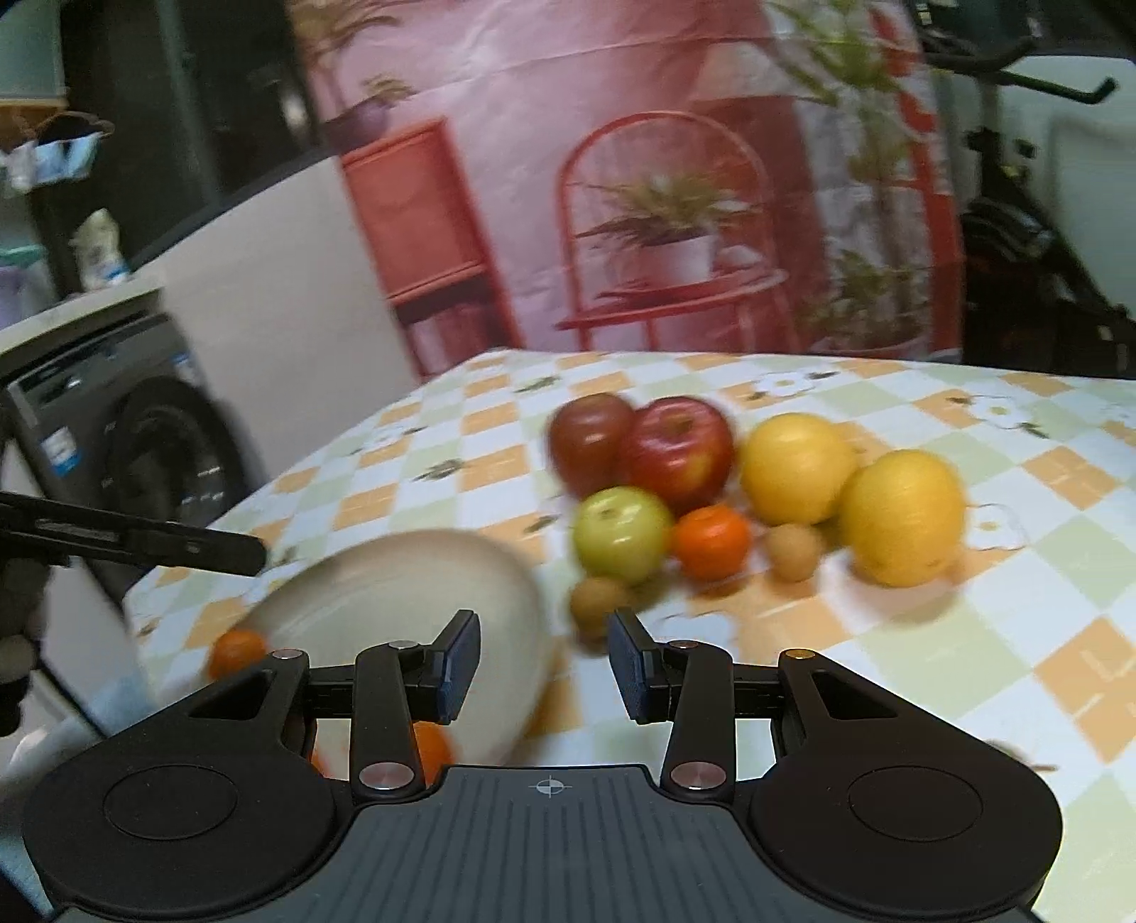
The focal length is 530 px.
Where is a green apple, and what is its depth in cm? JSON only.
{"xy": [621, 533], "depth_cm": 22.3}
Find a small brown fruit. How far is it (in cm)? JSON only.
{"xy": [794, 549], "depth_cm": 20.1}
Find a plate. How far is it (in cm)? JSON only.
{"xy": [392, 588], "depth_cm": 27.8}
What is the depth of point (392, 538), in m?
0.29
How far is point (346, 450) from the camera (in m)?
0.54
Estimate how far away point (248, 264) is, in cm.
105.9
